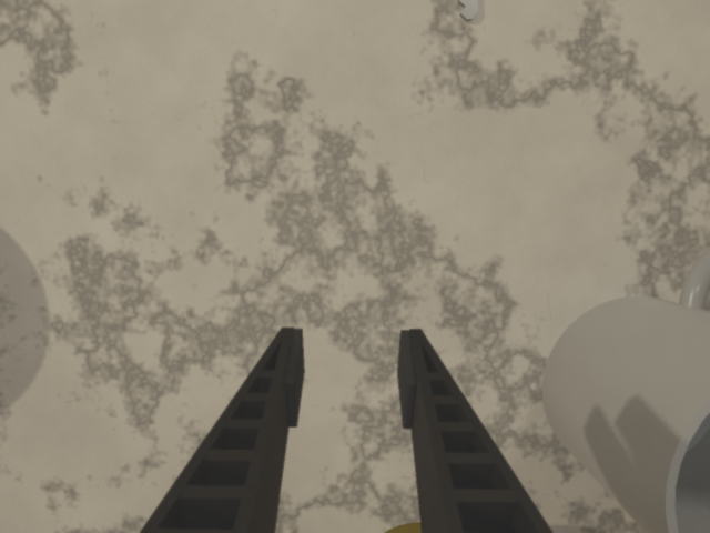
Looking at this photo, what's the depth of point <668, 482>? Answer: That's 0.143 metres.
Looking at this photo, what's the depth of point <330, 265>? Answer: That's 0.226 metres.
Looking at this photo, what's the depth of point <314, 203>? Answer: That's 0.223 metres.
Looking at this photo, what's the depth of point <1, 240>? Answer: That's 0.222 metres.
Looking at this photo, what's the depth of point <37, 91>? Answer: That's 0.215 metres.
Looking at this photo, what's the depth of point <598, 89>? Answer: That's 0.220 metres.
